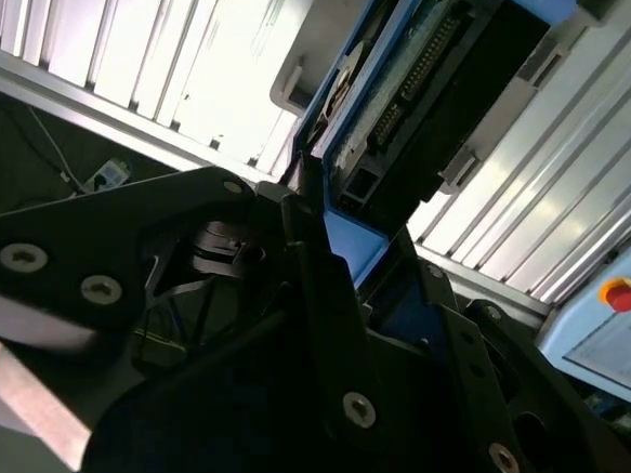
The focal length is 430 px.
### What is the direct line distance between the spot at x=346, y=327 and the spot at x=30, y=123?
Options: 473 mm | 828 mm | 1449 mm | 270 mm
1449 mm

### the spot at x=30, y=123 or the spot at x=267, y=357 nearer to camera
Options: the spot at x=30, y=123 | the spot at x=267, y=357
the spot at x=267, y=357

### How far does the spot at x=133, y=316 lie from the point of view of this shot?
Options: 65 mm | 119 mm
65 mm

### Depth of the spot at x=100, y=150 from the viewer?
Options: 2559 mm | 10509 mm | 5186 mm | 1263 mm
1263 mm

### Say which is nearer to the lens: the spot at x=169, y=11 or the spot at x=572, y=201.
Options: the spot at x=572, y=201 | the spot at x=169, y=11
the spot at x=169, y=11

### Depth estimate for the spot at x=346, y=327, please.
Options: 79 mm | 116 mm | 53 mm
79 mm

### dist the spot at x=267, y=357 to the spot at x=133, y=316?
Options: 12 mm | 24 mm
24 mm

